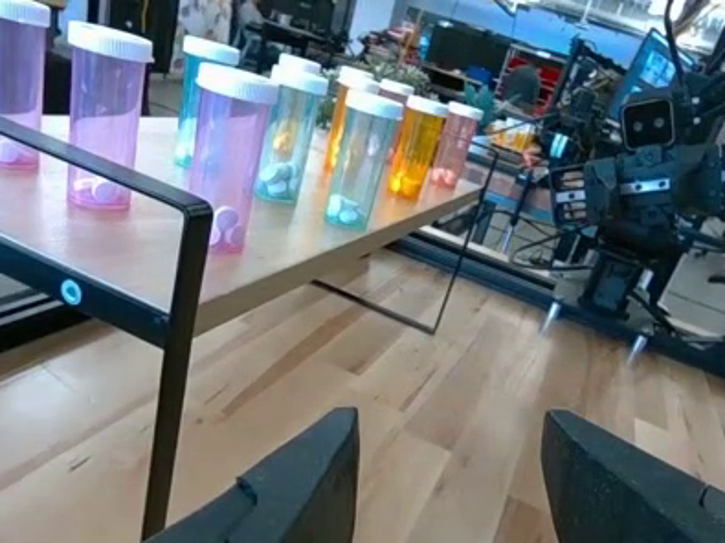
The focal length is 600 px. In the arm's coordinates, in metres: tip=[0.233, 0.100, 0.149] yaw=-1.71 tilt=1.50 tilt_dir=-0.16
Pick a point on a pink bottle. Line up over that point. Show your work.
Pink bottle: at (2, 33)
Going straight down, the gripper lands: below the image
Offset right in the image ≈ -0.171 m
Offset up in the image ≈ 0.145 m
Image right, in the arm's axes = (cos(yaw), sin(yaw)) = (cos(-1.71), sin(-1.71)) = (-0.139, -0.990)
Image up, in the arm's axes = (-sin(yaw), cos(yaw)) = (0.990, -0.139)
Move = offset right × image right + offset up × image up = -0.171 × (-0.139, -0.990) + 0.145 × (0.990, -0.139) = (0.167, 0.149) m
New position = tip + move = (0.233, 0.100) + (0.167, 0.149) = (0.400, 0.249) m
Distance to move = √(0.167² + 0.149²) = 0.224 m
Lined up before the move (within 0.02 m)? 0.224 ≥ 0.02, so no
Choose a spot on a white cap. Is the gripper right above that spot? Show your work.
White cap: at (100, 39)
Going straight down, the gripper lands: below the image
Offset right in the image ≈ -0.128 m
Offset up in the image ≈ 0.126 m
Image right, in the arm's axes = (cos(yaw), sin(yaw)) = (cos(-1.71), sin(-1.71)) = (-0.139, -0.990)
Image up, in the arm's axes = (-sin(yaw), cos(yaw)) = (0.990, -0.139)
Move = offset right × image right + offset up × image up = -0.128 × (-0.139, -0.990) + 0.126 × (0.990, -0.139) = (0.143, 0.109) m
New position = tip + move = (0.233, 0.100) + (0.143, 0.109) = (0.376, 0.209) m
Distance to move = √(0.143² + 0.109²) = 0.180 m
Lined up (within 0.02 m)? 0.180 ≥ 0.02, so no
